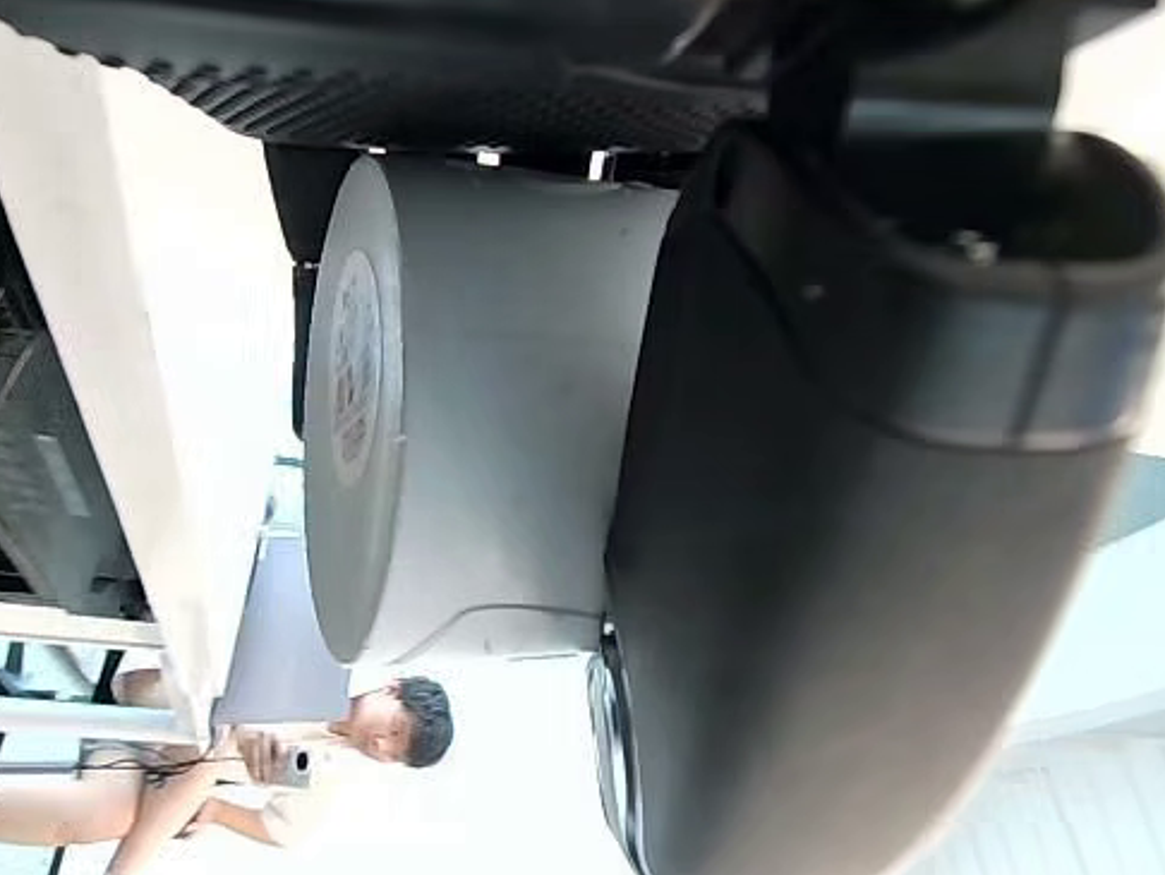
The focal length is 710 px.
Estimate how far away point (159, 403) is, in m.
0.331
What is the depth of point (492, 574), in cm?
7.3
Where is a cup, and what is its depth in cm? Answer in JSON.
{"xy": [466, 447], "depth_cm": 7.1}
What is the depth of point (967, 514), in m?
0.045
